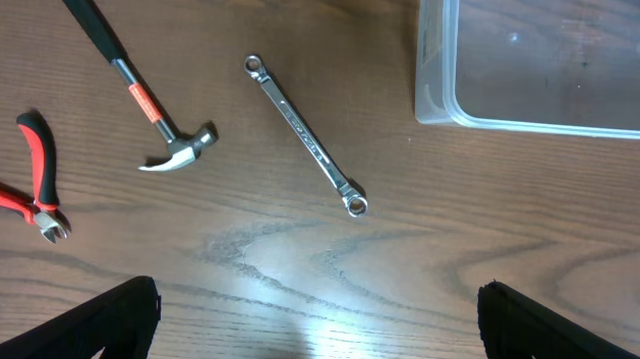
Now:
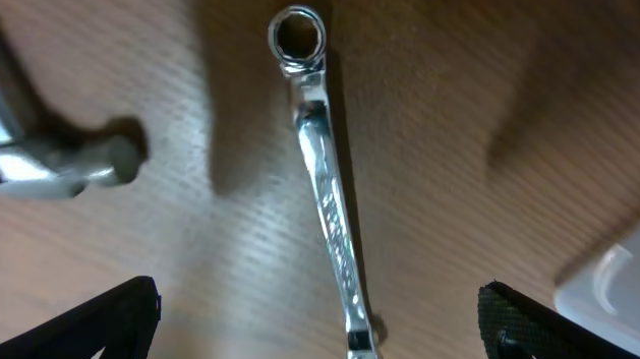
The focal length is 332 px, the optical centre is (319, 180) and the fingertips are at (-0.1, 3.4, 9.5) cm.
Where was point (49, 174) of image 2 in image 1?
[188, 149]
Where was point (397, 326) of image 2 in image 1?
[363, 181]
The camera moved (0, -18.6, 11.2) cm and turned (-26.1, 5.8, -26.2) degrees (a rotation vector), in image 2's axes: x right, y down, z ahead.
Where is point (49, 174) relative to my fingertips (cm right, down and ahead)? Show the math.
Same point in image 1: (188, 149)
Lens distortion: small
Corrected for the turn = (188, 149) rotated by (26.1, -5.8, 26.2) degrees = (189, -109)
Parallax in y = -109 - 174 = -283 px
Pixels from centre = -109 - 180 = -289 px
Depth = (focal length * move down - pixels from centre * move ahead) / parallax = (332 * (-18.6) - (-289) * 11.2) / (-283) = (-6175.2 - (-3236.8)) / (-283) = -2938.4 / (-283) = 10.4 cm
Right of the camera = (x - centre x) * depth / focal length = (49 - 319) * 10.4 / 332 = -8.5 cm
Down from the camera = (y - centre y) * depth / focal length = (174 - 180) * 10.4 / 332 = -0.2 cm
From the fingertips = (right, down, depth) - fingertips = (-8.5, -0.2, 10.4) - (-0.1, 3.4, 9.5) = (-8.4, -3.6, 0.9) cm
If I closed now, would that point be between the fingertips? no
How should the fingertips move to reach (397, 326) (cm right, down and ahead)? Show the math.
Same point in image 1: (363, 181)
Lens distortion: small
Corrected for the turn = (363, 181) rotated by (26.1, -5.8, 26.2) degrees = (363, 39)
Parallax in y = 39 - 326 = -287 px
Pixels from centre = 39 - 180 = -141 px
Depth = (focal length * move down - pixels from centre * move ahead) / parallax = (332 * (-18.6) - (-141) * 11.2) / (-287) = (-6175.2 - (-1579.2)) / (-287) = -4596 / (-287) = 16.0 cm
Right of the camera = (x - centre x) * depth / focal length = (397 - 319) * 16.0 / 332 = 3.8 cm
Down from the camera = (y - centre y) * depth / focal length = (326 - 180) * 16.0 / 332 = 7.0 cm
From the fingertips = (right, down, depth) - fingertips = (3.8, 7.0, 16.0) - (-0.1, 3.4, 9.5) = (3.9, 3.6, 6.5) cm
If I closed now, would that point be between the fingertips? no
